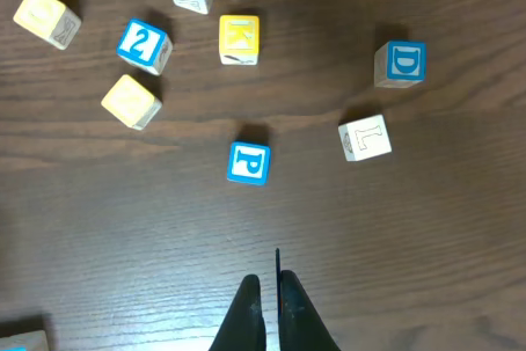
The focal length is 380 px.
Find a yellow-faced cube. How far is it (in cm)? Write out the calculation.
Position in the image: (239, 26)
Opposite edges: (239, 15), (239, 64)
Apparent size = 64 − 15 = 49 px
Real size ≈ 3.7 cm
Depth = focal length × real size ÷ apparent size = 380 × 3.7 ÷ 49 = 28.7 cm
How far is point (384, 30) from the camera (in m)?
0.327
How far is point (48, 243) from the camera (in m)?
0.312
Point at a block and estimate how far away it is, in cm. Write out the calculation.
Position in the image: (44, 14)
Opposite edges: (37, 35), (58, 1)
Apparent size = √((58 − 37)² + (35 − 1)²) = 40 px
Real size ≈ 3.0 cm
Depth = focal length × real size ÷ apparent size = 380 × 3.0 ÷ 40 = 28.5 cm
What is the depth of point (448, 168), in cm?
33.0
